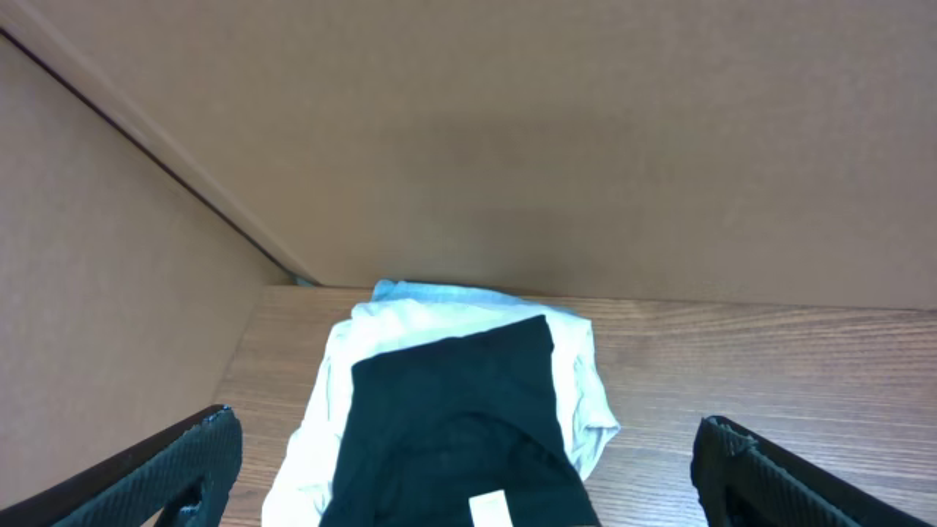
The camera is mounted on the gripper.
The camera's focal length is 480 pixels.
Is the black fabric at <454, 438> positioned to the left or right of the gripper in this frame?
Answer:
Left.
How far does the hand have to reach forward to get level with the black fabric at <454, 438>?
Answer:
20.6 cm.
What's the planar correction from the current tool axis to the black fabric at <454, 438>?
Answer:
Left 1.2 cm, then down 21.6 cm.
